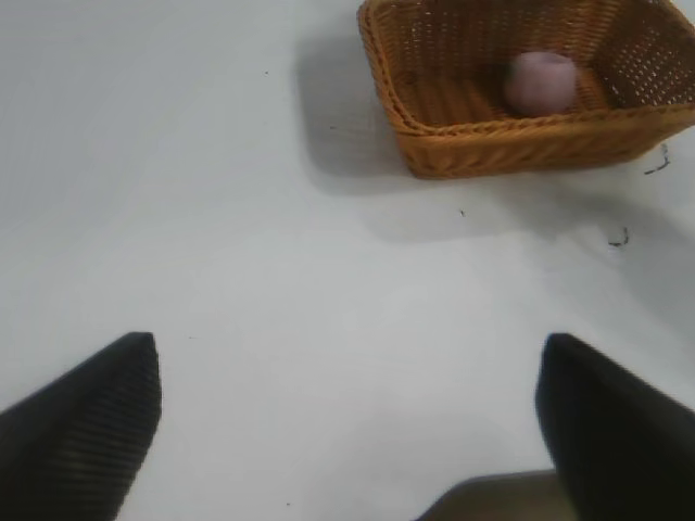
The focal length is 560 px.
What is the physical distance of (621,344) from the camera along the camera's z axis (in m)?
0.360

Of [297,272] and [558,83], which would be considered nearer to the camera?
[297,272]

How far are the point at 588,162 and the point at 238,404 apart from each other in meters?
0.315

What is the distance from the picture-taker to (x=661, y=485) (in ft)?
0.263

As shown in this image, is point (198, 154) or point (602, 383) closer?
point (602, 383)

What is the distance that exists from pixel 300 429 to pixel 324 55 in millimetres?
351

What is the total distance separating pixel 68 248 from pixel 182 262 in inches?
3.23

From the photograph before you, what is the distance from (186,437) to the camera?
12.60 inches

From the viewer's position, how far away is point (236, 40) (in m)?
0.540

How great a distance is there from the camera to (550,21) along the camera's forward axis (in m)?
0.492

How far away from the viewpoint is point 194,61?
519 millimetres

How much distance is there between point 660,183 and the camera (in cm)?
44.3

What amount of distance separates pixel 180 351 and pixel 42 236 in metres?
0.143

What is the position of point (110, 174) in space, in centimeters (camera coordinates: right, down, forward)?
(-18.9, -5.6, 43.7)

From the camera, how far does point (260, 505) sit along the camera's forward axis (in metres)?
0.300

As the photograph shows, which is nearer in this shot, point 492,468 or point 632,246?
point 492,468

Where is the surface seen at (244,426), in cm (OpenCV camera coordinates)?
(-6.3, 10.4, 32.5)

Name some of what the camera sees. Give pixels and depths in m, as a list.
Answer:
- basket (478, 152): 0.397 m
- peach (542, 81): 0.447 m
